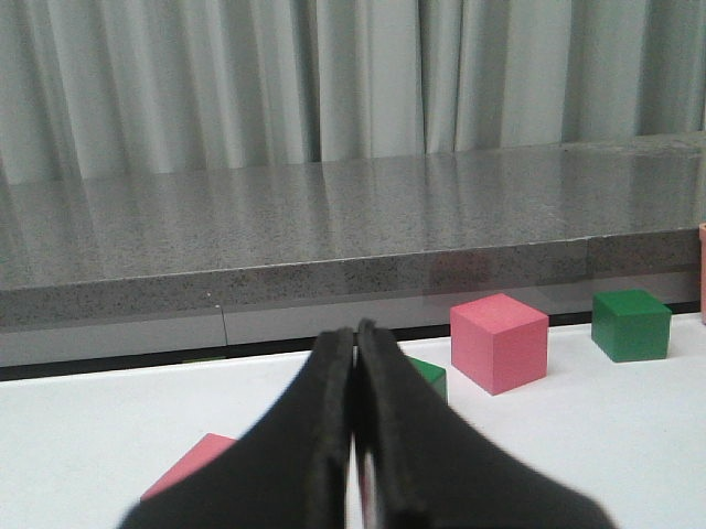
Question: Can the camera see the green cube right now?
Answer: yes

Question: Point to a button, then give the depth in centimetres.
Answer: no button visible

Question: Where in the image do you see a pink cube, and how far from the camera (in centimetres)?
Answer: x=499, y=343, 45 centimeters

